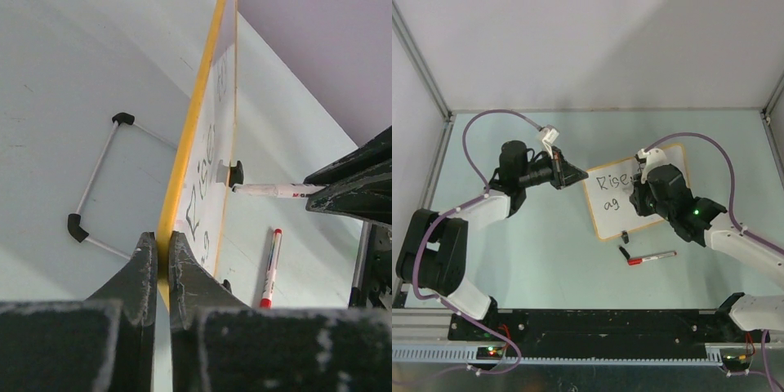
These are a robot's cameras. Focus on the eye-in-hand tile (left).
Of pixel x=185, y=278 and pixel x=357, y=71, the camera is closer to pixel x=185, y=278.
Relative to pixel x=368, y=163, pixel x=158, y=187 is further back by 0.14 m.
The distance from the camera to pixel x=332, y=145 is 0.68 m.
Out of pixel x=160, y=168 and pixel x=309, y=56, the one further from the camera is pixel x=309, y=56.
Between pixel x=368, y=163 and pixel x=357, y=71, the distance is 0.53 m.
